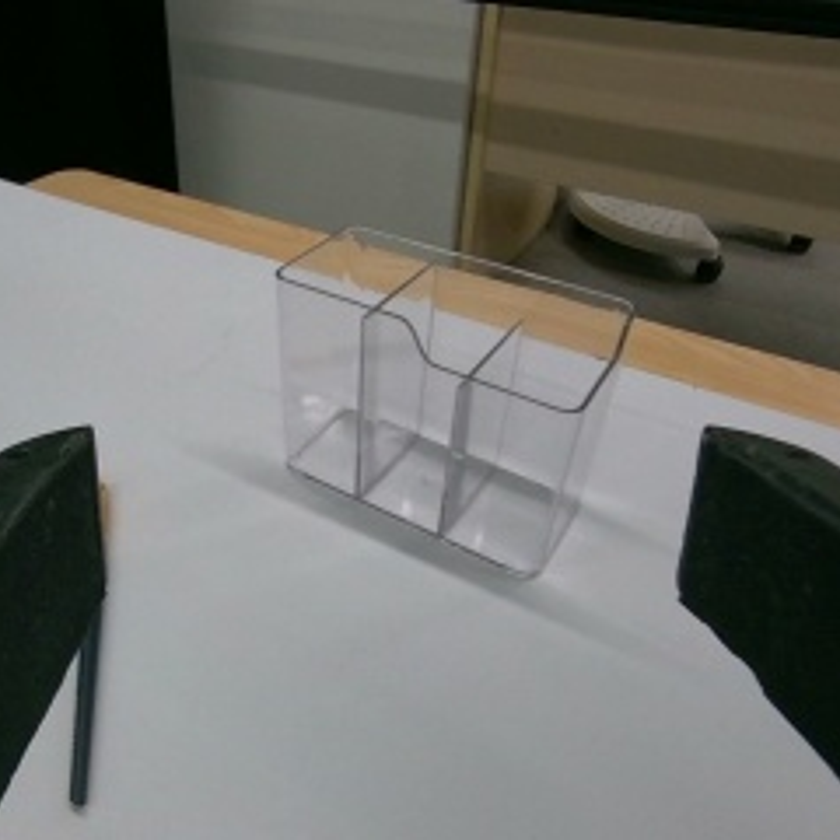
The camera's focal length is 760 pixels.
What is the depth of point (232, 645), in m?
0.28
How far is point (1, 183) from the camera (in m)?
0.66
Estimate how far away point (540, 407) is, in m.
0.26
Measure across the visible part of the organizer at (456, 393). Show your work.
Actual size ≈ 11.4 cm
Opposite edges: (387, 513), (468, 256)
Apparent size = sqrt((468 - 387)^2 + (513 - 256)^2) = 269 px
